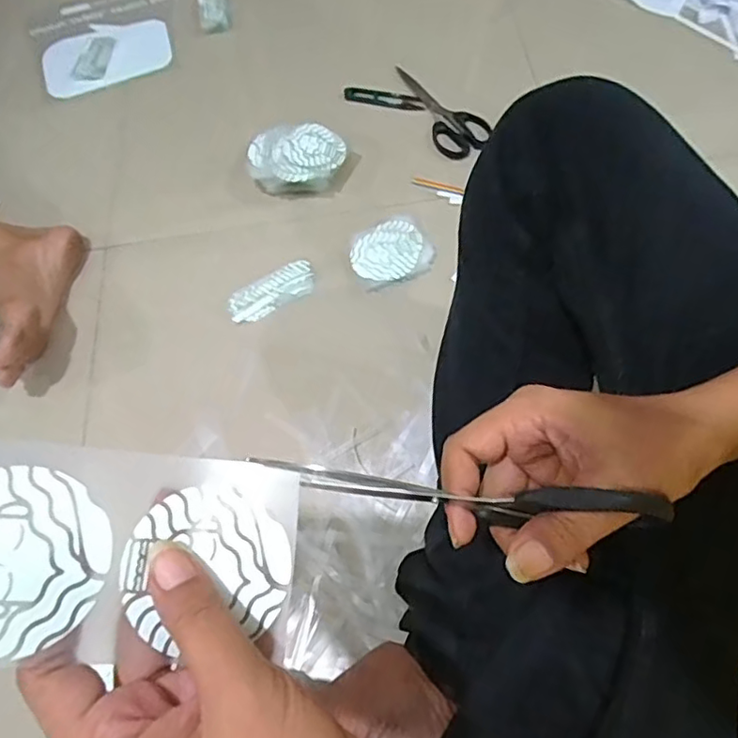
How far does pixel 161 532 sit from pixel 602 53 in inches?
35.15

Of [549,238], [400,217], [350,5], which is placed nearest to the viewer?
[549,238]

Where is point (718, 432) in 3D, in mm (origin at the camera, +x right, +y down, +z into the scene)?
(174, 32, 295)

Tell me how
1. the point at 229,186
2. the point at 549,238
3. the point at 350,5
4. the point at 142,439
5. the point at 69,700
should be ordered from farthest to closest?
the point at 350,5
the point at 229,186
the point at 142,439
the point at 549,238
the point at 69,700

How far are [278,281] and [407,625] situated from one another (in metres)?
0.41

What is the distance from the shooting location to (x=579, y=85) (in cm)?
41.0

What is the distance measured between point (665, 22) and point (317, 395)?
0.73 metres

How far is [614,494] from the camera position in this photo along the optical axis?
0.858 ft

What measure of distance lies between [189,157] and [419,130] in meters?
0.32

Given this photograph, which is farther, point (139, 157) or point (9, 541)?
point (139, 157)

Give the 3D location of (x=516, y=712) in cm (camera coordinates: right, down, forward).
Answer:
(10.0, 23.2, 39.9)

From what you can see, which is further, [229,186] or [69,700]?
[229,186]

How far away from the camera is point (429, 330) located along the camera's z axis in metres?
0.66

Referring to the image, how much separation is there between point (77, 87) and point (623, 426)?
3.014 feet

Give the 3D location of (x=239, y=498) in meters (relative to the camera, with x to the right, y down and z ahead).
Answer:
(-0.056, 0.056, 0.255)

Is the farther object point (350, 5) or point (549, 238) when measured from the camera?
point (350, 5)

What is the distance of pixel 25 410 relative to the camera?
2.155 ft

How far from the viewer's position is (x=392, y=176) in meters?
0.77

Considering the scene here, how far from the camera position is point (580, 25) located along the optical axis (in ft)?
2.78

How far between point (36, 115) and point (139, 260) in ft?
1.06

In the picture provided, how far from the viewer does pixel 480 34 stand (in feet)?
3.08

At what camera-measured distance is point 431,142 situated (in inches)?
30.57

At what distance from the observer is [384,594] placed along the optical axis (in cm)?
53.7
